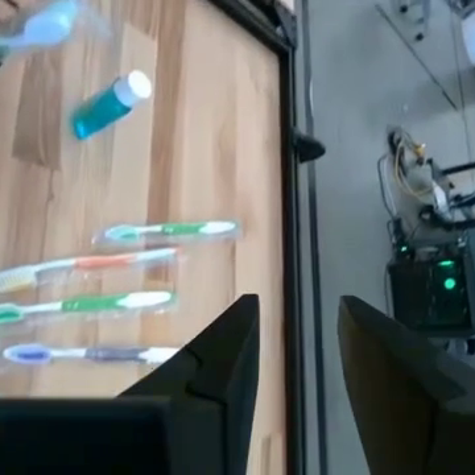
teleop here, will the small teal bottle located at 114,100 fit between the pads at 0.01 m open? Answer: nope
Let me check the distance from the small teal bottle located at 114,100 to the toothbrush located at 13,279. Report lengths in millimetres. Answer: The real-world distance between the small teal bottle located at 114,100 and the toothbrush located at 13,279 is approximately 159 mm.
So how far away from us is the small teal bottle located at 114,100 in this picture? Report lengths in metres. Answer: The camera sees the small teal bottle located at 114,100 at a depth of 0.34 m.
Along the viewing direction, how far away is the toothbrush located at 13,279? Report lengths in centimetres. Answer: The toothbrush located at 13,279 lies at roughly 32 cm from the camera.
